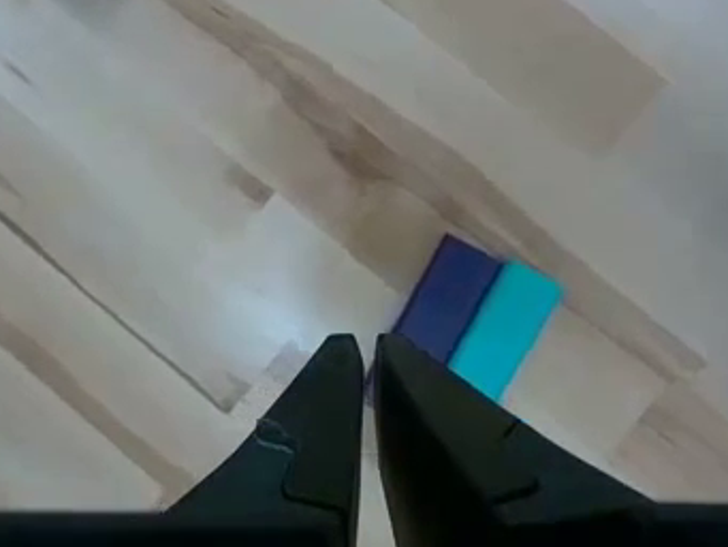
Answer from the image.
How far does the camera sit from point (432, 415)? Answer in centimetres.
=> 7.8
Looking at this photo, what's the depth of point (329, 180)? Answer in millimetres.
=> 288
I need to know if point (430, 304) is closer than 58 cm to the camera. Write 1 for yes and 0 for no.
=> 1
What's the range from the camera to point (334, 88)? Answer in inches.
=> 11.2
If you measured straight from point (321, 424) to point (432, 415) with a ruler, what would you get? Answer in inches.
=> 0.5
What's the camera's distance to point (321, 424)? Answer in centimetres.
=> 7.4
